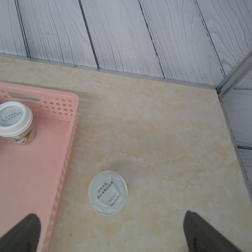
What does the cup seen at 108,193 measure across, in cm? 7.1 cm.
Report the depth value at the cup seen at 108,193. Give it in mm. 269 mm.
